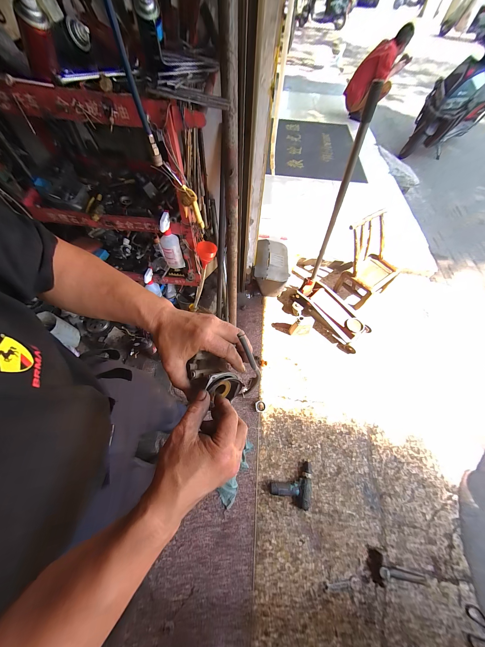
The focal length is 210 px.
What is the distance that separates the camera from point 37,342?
22.5cm

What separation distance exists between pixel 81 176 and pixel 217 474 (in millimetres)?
1210

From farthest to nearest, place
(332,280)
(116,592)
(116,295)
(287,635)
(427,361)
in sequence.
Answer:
(332,280), (427,361), (287,635), (116,295), (116,592)

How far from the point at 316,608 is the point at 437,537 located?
608 mm

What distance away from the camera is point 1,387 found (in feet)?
0.552

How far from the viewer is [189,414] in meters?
0.245

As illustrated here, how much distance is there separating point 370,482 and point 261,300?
1154 mm

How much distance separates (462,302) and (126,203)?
235.2 centimetres

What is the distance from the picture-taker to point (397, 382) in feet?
4.123

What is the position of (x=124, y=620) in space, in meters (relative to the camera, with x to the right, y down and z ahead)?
(-0.450, 1.127, 0.797)

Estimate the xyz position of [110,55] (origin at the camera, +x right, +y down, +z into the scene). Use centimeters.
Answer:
(-36.3, -73.6, 57.7)

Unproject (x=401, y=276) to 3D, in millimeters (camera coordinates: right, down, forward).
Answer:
(1191, -350, 1575)

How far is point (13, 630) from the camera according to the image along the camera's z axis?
0.166 metres

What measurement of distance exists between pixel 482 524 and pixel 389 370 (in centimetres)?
73.4

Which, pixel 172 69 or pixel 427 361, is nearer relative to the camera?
pixel 172 69

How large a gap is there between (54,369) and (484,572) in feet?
5.545

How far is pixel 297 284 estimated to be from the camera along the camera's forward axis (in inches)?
62.65

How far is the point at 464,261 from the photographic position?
1.875m

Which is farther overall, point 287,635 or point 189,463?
point 287,635

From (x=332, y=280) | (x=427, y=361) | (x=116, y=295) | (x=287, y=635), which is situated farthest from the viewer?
(x=332, y=280)

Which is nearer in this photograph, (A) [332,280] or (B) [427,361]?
(B) [427,361]

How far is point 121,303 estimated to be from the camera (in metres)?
0.290

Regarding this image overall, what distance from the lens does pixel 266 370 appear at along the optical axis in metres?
1.271
